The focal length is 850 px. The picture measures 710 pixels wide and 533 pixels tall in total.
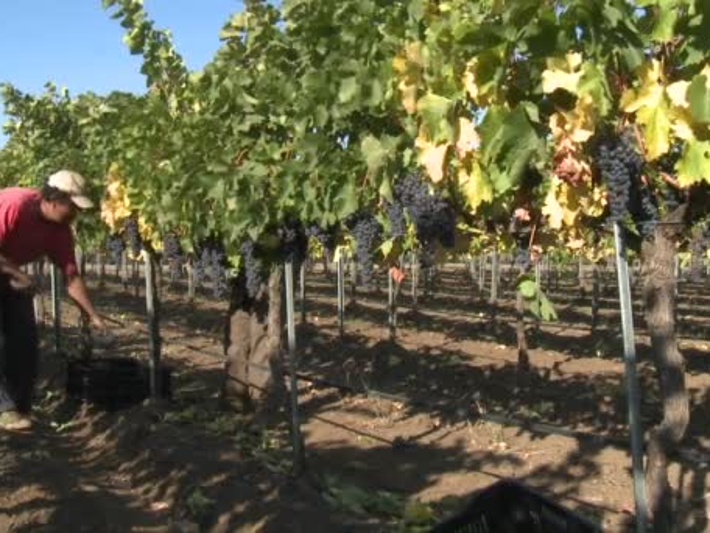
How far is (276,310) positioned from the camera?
612 centimetres

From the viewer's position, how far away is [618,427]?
7.53 m

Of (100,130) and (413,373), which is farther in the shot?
(413,373)

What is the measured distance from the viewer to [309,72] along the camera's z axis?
12.1 ft

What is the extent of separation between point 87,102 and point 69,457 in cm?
325

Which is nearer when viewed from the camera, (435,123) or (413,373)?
(435,123)

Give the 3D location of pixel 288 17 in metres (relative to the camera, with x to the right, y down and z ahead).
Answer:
(-0.32, -1.20, 4.12)

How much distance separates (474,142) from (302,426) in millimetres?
5128

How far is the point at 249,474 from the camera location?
193 inches

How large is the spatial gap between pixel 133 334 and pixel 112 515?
31.9ft

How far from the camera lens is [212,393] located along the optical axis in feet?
28.4

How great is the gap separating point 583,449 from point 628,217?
4038 millimetres

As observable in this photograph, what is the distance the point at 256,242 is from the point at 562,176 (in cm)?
301

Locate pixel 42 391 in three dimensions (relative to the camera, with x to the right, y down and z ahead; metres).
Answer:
(-2.81, 1.13, 7.62)

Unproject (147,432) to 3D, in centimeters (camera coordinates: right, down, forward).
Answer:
(-145, 115, 591)

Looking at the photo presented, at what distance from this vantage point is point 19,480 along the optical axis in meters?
4.28

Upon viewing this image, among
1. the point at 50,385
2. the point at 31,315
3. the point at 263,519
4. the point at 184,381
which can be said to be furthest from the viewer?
the point at 184,381

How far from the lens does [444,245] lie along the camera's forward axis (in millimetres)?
3815

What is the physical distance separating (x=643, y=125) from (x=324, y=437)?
16.3 ft

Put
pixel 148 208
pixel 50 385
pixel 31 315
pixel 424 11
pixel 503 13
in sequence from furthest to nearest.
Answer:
pixel 50 385
pixel 148 208
pixel 31 315
pixel 424 11
pixel 503 13

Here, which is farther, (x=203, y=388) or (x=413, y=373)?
(x=413, y=373)

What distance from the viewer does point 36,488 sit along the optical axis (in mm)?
4169

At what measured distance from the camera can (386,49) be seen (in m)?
3.34
